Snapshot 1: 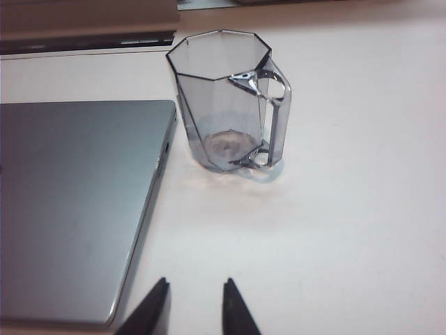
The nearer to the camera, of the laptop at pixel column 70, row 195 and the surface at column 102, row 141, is the laptop at pixel column 70, row 195.
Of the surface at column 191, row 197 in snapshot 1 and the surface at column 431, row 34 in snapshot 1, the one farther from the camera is the surface at column 431, row 34 in snapshot 1.
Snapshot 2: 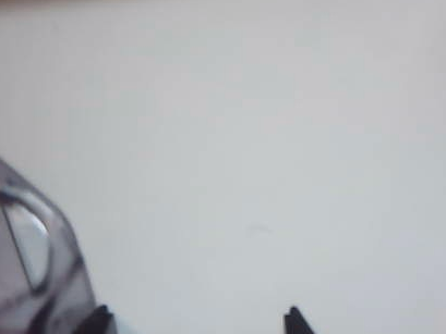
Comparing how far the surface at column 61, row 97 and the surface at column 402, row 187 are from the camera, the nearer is the surface at column 402, row 187.
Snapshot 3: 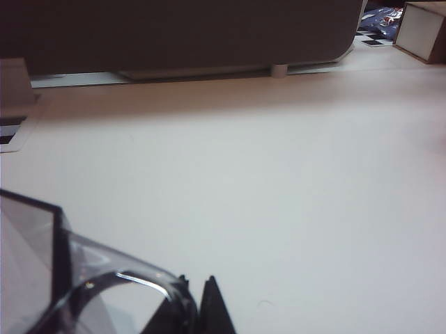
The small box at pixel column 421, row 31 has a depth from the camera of 52.2 centimeters.
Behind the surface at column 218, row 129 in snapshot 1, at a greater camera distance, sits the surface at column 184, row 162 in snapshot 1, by 5.2 centimeters.
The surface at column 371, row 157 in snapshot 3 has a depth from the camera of 29.9 centimeters.
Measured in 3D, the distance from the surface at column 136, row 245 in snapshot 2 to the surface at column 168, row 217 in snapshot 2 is 1.8 centimeters.
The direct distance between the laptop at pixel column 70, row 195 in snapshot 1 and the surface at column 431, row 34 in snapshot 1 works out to 50.6 centimeters.
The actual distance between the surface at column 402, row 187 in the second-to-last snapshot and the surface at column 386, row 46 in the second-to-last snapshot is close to 11.7 centimeters.
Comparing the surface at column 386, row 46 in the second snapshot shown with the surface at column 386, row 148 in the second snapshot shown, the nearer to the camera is the surface at column 386, row 148 in the second snapshot shown.
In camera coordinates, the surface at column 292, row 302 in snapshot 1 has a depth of 20.9 centimeters.
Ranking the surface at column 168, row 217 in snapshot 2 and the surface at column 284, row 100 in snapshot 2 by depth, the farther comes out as the surface at column 284, row 100 in snapshot 2.
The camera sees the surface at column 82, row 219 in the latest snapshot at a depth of 23.1 centimeters.
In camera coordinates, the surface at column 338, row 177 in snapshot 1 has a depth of 28.0 centimeters.
